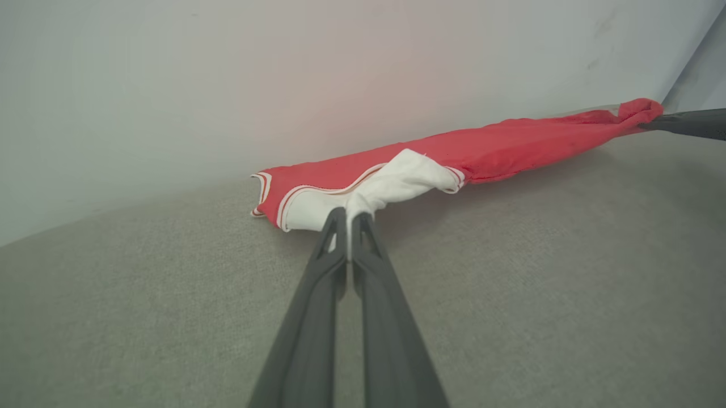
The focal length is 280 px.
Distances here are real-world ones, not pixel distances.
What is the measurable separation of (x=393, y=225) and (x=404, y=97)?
0.341 m

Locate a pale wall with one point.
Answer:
(340,74)

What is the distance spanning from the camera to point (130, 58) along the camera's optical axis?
343mm

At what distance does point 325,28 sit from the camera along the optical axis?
1.326ft

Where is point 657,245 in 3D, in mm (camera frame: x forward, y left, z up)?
(231, -255, -45)

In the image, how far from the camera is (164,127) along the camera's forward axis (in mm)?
406

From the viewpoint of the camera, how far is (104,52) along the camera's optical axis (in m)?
0.330

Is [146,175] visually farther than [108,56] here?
Yes

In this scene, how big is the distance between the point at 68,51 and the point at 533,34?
29.39 inches

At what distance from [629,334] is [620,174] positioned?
8.48 inches

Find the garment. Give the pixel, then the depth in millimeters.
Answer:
(498, 150), 257 millimeters

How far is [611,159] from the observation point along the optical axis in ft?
1.107

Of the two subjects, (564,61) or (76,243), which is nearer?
(76,243)

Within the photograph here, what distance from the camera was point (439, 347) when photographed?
6.86 inches

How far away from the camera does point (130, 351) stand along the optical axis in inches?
6.96

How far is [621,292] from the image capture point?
0.199 metres

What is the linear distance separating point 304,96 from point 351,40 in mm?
113

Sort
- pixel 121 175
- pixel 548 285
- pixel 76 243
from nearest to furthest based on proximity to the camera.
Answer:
pixel 548 285, pixel 76 243, pixel 121 175

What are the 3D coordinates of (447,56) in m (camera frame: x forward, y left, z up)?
(0.503, -0.153, 0.252)
